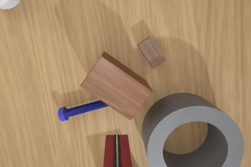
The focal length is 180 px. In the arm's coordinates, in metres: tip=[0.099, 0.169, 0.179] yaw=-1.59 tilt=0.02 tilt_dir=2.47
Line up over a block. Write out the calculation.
Block: at (117, 85)
Where the gripper would land: (116, 93)
Error right in the picture ≈ 0.001 m
Error up in the picture ≈ 0.009 m
Picture right, in the arm's axes = (cos(yaw), sin(yaw)) = (cos(-1.59), sin(-1.59)) = (-0.019, -1.000)
Picture up, in the arm's axes = (-sin(yaw), cos(yaw)) = (1.000, -0.019)
Move = error right · picture right + error up · picture up = 0.001 · (-0.019, -1.000) + 0.009 · (1.000, -0.019) = (0.009, -0.001) m
Target = tip + move = (0.099, 0.169) + (0.009, -0.001) = (0.108, 0.168) m
Distance to move = √(0.009² + (-0.001)²) = 0.009 m
Lined up before the move (within 0.02 m)? 0.009 < 0.02, so yes
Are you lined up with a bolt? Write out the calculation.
Bolt: at (79, 110)
Where the gripper would land: (116, 93)
Error right in the picture ≈ -0.051 m
Error up in the picture ≈ -0.035 m
Picture right, in the arm's axes = (cos(yaw), sin(yaw)) = (cos(-1.59), sin(-1.59)) = (-0.019, -1.000)
Picture up, in the arm's axes = (-sin(yaw), cos(yaw)) = (1.000, -0.019)
Move = error right · picture right + error up · picture up = -0.051 · (-0.019, -1.000) + (-0.035) · (1.000, -0.019) = (-0.034, 0.052) m
Target = tip + move = (0.099, 0.169) + (-0.034, 0.052) = (0.065, 0.221) m
Distance to move = √((-0.034)² + 0.052²) = 0.062 m
Lined up (within 0.02 m)? 0.062 ≥ 0.02, so no
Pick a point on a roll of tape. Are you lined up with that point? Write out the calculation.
Roll of tape: at (200, 161)
Where the gripper would land: (116, 93)
Error right in the picture ≈ 0.109 m
Error up in the picture ≈ -0.107 m
Picture right, in the arm's axes = (cos(yaw), sin(yaw)) = (cos(-1.59), sin(-1.59)) = (-0.019, -1.000)
Picture up, in the arm's axes = (-sin(yaw), cos(yaw)) = (1.000, -0.019)
Move = error right · picture right + error up · picture up = 0.109 · (-0.019, -1.000) + (-0.107) · (1.000, -0.019) = (-0.109, -0.107) m
Target = tip + move = (0.099, 0.169) + (-0.109, -0.107) = (-0.010, 0.062) m
Distance to move = √((-0.109)² + (-0.107)²) = 0.153 m
Lined up (within 0.02 m)? 0.153 ≥ 0.02, so no
